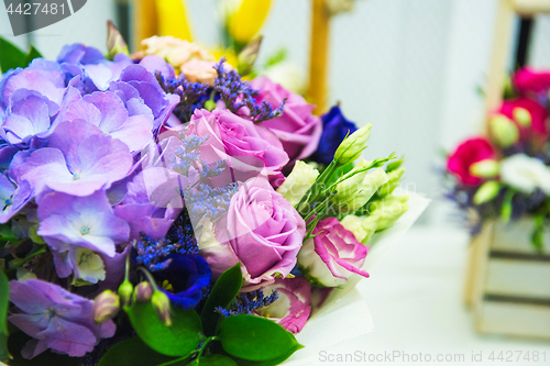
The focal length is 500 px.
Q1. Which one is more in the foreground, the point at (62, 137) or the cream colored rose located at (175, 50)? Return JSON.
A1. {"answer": "point at (62, 137)"}

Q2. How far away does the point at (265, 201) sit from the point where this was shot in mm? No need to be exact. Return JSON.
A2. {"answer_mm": 271}

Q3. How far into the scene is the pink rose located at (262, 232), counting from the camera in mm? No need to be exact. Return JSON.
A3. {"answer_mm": 266}

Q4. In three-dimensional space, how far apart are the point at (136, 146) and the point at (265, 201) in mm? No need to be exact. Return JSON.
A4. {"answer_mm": 74}

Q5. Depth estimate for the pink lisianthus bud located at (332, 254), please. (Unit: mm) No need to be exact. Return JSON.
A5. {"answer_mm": 296}

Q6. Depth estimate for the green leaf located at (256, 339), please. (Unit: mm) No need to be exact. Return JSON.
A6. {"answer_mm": 265}

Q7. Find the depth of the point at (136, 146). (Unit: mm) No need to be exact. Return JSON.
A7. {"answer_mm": 262}

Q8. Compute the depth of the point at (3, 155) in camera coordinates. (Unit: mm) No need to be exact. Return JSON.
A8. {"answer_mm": 263}

